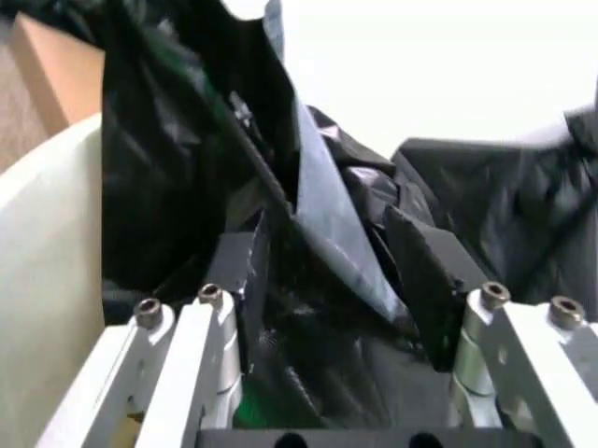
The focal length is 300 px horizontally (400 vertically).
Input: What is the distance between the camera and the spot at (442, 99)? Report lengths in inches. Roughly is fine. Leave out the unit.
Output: 17
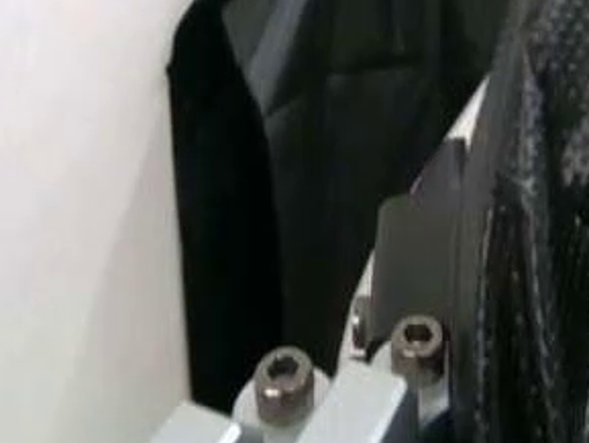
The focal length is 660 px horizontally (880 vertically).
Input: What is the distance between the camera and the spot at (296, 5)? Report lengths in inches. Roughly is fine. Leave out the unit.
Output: 13
